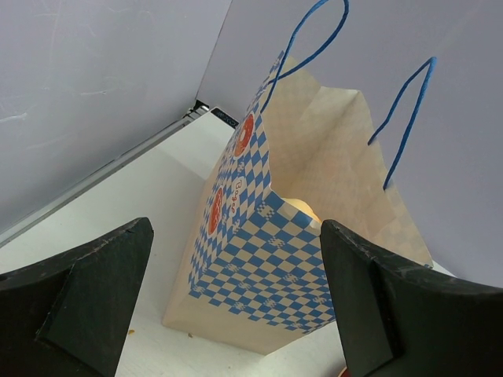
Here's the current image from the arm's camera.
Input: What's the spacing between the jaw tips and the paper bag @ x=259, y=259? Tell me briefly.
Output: My estimate: 12.0 centimeters.
